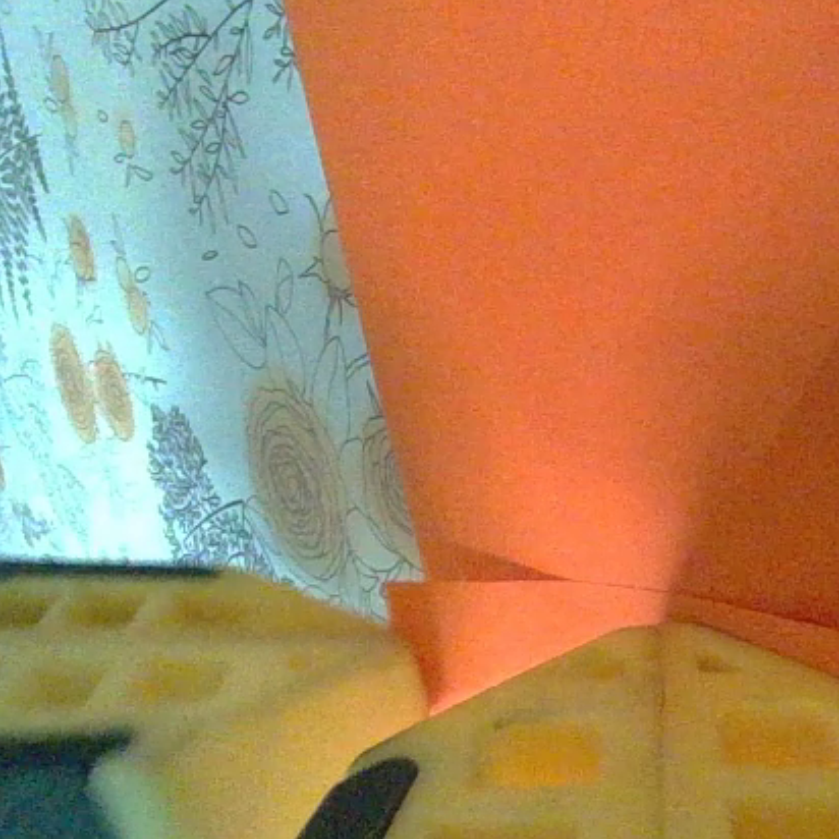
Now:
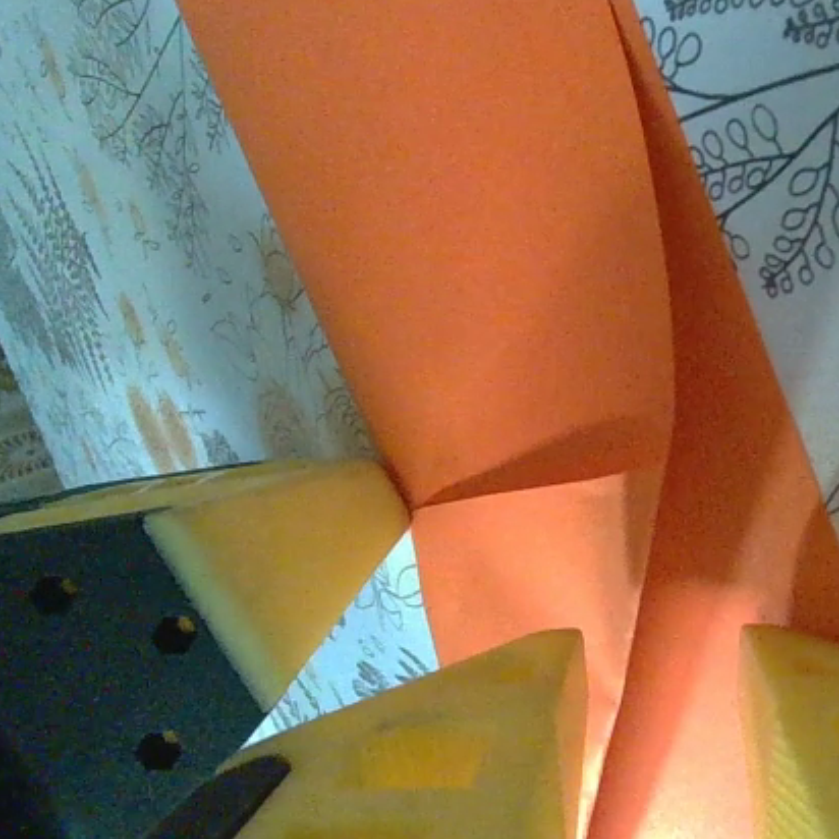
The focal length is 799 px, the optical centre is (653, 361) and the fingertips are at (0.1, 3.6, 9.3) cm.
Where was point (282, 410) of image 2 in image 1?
[291, 415]
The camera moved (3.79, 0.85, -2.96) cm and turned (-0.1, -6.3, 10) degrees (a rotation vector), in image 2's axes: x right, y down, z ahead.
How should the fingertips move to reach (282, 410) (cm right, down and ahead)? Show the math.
Same point in image 1: (291, 415)
Lens distortion: small
Corrected for the turn = (291, 415) rotated by (0.1, 6.3, -10) degrees = (406, 463)
Shift in x = 406 - 282 = 124 px
Pixels from centre = 406 - 653 = -247 px
Depth = (focal length * move right - pixels from centre * move ahead) / shift = (799 * 3.79 - (-247) * (-2.96)) / 124 = (3028.21 - 731.12) / 124 = 2297.09 / 124 = 18.5 cm
Right of the camera = (x - centre x) * depth / focal length = (282 - 653) * 18.5 / 799 = -8.6 cm
Down from the camera = (y - centre y) * depth / focal length = (410 - 361) * 18.5 / 799 = 1.1 cm
Offset = (right, down, depth) - fingertips = (-8.6, 1.1, 18.5) - (0.1, 3.6, 9.3) = (-8.7, -2.5, 9.2) cm
Would closing now pinch that exact spot? no
